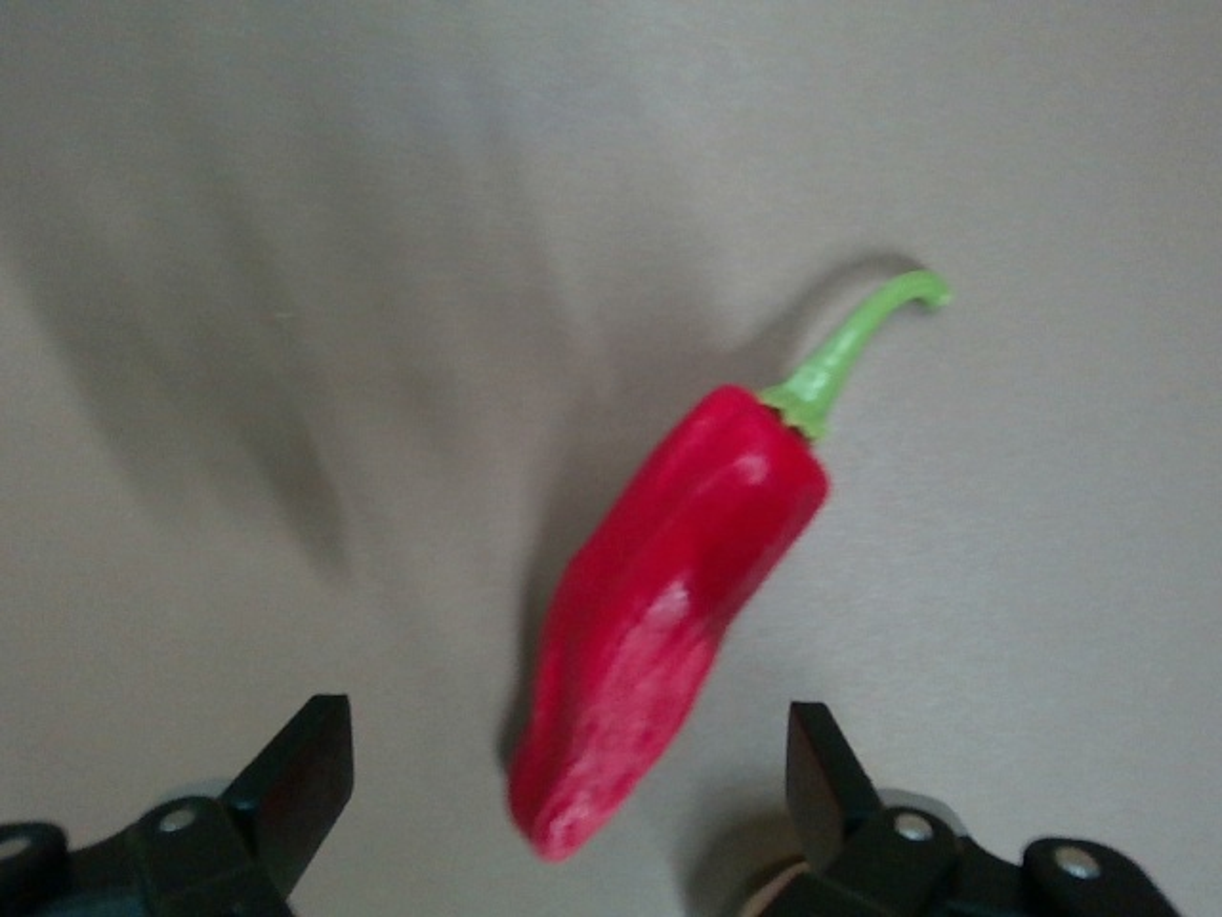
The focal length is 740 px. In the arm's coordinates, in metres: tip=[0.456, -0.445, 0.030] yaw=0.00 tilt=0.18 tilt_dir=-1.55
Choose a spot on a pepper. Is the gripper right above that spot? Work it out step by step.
Pepper: at (718, 501)
Where the gripper would land: (573, 718)
Offset right in the image ≈ 0.033 m
Offset up in the image ≈ 0.054 m
Image right, in the arm's axes = (cos(yaw), sin(yaw)) = (cos(0.00), sin(0.00)) = (1.000, 0.000)
Image up, in the arm's axes = (-sin(yaw), cos(yaw)) = (0.000, 1.000)
Move = offset right * image right + offset up * image up = 0.033 * (1.000, 0.000) + 0.054 * (0.000, 1.000) = (0.033, 0.054) m
Target = tip + move = (0.456, -0.445) + (0.033, 0.054) = (0.489, -0.391) m
Length of the move = sqrt(0.033^2 + 0.054^2) = 0.063 m
Lined up (within 0.02 m)? 0.063 >= 0.02, so no
